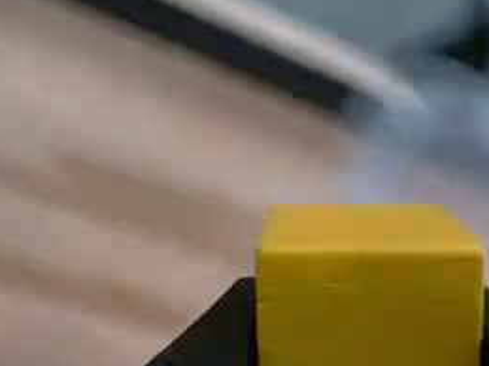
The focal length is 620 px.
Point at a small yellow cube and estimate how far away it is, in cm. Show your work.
Position in the image: (369, 351)
Endpoints: (257, 327), (480, 327)
Size in the image = 480 - 257 = 223 px
Actual size: about 3.0 cm
Depth = focal length * actual size / size in the image = 620 * 3.0 / 223 = 8.3 cm
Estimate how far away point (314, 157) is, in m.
0.345
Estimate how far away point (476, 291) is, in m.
0.083
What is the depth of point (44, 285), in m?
0.290
